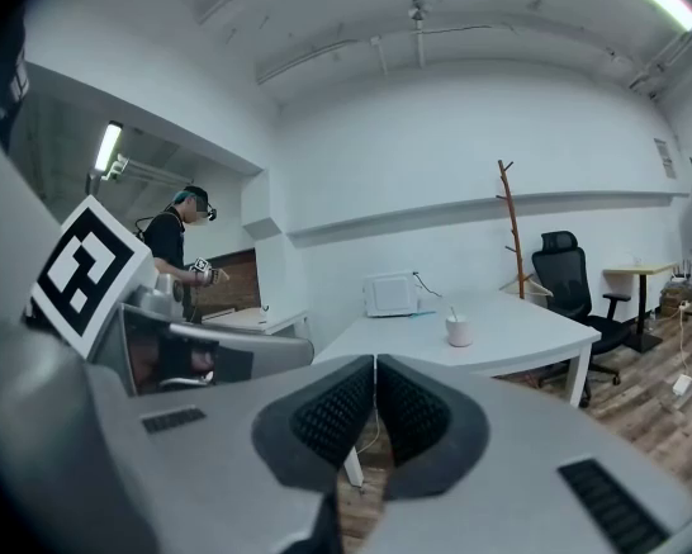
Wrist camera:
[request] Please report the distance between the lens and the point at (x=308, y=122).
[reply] approximately 1.73 m
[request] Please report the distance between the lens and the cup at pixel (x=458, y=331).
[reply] approximately 0.57 m
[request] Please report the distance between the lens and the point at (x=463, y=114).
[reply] approximately 1.17 m
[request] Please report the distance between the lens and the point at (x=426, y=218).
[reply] approximately 1.51 m
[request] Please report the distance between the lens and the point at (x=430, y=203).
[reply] approximately 1.36 m
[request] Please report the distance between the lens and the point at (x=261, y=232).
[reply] approximately 1.94 m
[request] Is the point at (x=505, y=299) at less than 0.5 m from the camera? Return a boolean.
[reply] false
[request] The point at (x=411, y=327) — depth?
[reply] approximately 0.87 m
